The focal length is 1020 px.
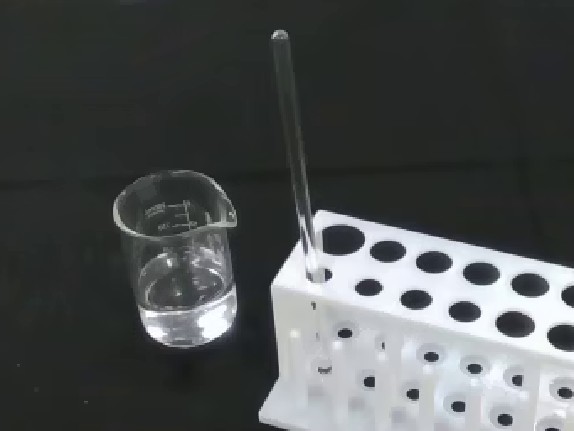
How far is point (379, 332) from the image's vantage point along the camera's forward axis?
58.4 cm

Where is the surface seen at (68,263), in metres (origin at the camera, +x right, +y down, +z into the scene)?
(-0.155, 0.034, 0.746)

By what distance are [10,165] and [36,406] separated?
25.5 cm

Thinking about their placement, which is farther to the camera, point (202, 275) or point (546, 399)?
point (202, 275)

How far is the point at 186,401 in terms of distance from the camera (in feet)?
2.11

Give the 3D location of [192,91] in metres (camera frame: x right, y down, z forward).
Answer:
(-0.082, -0.108, 0.905)

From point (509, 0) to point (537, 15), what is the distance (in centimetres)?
3.9

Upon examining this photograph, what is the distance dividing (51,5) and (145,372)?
0.50 metres

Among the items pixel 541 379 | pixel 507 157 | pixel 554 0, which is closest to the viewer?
pixel 541 379

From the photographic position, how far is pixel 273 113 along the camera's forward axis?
0.87 meters

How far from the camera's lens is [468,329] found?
0.55m

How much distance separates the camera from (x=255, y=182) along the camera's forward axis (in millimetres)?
802

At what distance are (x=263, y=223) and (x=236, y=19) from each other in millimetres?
302

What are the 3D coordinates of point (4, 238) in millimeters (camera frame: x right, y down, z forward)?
(-206, 17, 772)

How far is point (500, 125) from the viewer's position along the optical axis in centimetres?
83.7

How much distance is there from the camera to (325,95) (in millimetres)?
887

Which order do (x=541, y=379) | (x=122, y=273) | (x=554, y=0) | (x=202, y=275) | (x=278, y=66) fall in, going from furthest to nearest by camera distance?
(x=554, y=0) > (x=122, y=273) > (x=202, y=275) > (x=541, y=379) > (x=278, y=66)

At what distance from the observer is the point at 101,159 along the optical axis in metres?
0.84

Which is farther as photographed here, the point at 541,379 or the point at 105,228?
the point at 105,228

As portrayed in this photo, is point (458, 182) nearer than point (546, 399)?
No

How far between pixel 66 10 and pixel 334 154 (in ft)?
1.17

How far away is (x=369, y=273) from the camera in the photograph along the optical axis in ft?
1.94

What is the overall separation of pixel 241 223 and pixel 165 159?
0.10 metres
